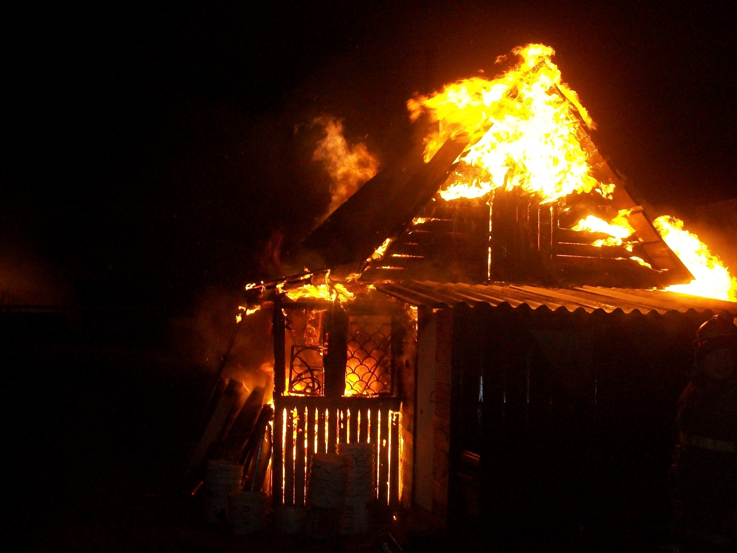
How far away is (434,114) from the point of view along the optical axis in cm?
977

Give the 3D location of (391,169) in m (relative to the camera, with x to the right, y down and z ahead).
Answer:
(0.47, -2.19, 11.46)

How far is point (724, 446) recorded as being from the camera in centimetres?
499

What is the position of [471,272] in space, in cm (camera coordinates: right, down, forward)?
(159, -7, 866)

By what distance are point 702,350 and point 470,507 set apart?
3258 millimetres

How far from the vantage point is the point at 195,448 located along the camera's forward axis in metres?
9.08

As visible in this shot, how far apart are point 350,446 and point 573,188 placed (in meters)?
5.32

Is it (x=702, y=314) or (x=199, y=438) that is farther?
(x=199, y=438)

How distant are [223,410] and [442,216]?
4.76 m

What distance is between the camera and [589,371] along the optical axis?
291 inches

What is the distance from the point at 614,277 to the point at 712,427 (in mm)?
4596

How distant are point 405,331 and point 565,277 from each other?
2781 mm

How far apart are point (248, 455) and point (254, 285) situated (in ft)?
8.62

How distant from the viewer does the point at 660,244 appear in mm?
8984

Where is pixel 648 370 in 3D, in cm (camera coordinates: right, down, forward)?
(378, 127, 756)

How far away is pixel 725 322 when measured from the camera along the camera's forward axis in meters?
5.63

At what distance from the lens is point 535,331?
24.1 feet

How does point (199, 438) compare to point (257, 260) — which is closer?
point (199, 438)

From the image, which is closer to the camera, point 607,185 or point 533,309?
point 533,309

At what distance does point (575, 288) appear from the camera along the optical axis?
29.2ft

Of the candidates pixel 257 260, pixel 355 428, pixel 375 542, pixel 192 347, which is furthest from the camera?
pixel 192 347

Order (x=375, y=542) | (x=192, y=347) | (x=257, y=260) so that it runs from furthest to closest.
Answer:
1. (x=192, y=347)
2. (x=257, y=260)
3. (x=375, y=542)

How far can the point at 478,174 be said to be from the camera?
343 inches
